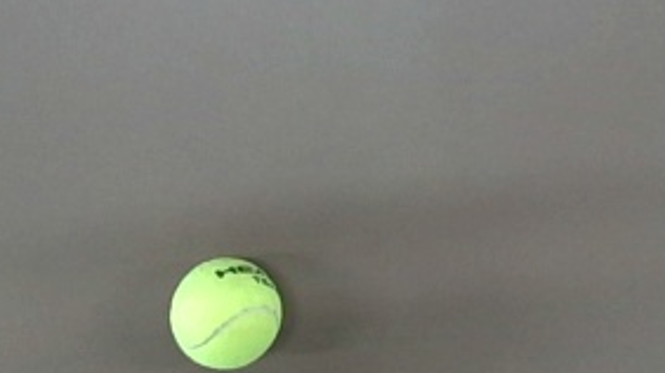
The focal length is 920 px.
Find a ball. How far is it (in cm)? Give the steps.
Location: (225, 312)
Edge pixels: (168, 313), (284, 313)
Span in the image = 284 − 168 = 116 px
Real span ≈ 7.0 cm
Depth = focal length × real span / span in the image = 920 × 7.0 / 116 = 55.5 cm
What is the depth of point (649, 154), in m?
0.582
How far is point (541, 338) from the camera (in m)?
0.596
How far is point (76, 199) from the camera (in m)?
0.582
